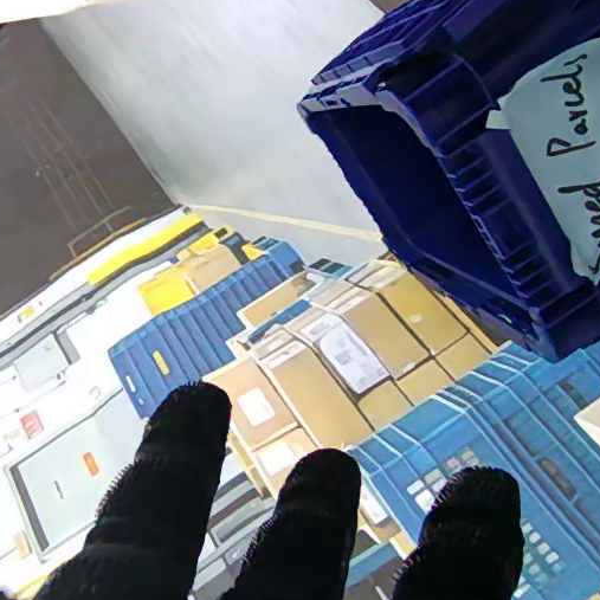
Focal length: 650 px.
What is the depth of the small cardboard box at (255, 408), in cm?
63.5
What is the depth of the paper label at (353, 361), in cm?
61.3
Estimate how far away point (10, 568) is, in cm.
59.4
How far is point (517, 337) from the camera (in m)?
0.418
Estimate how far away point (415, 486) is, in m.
0.528
